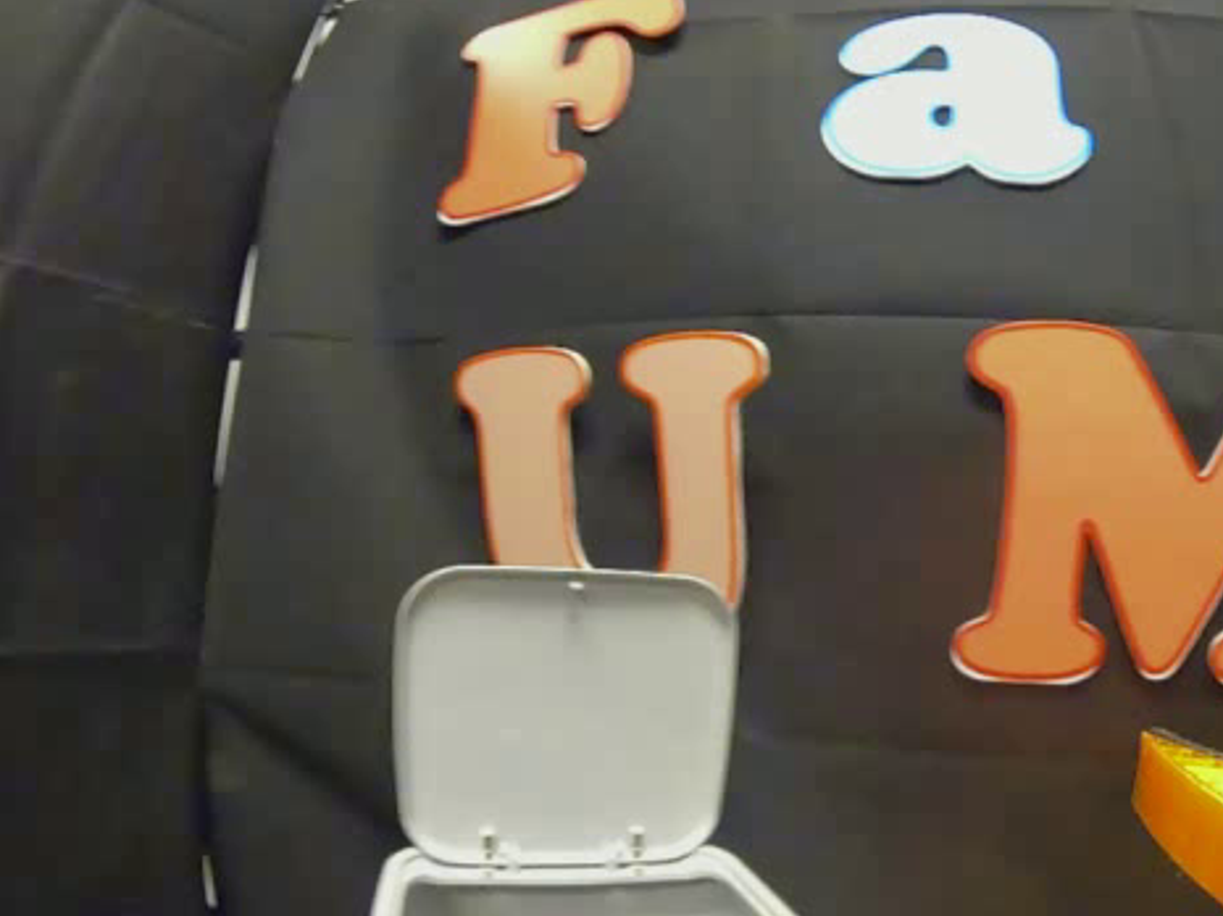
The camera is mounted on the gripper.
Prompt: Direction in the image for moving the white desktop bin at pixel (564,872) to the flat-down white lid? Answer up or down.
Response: Up

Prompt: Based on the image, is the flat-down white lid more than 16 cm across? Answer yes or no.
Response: Yes

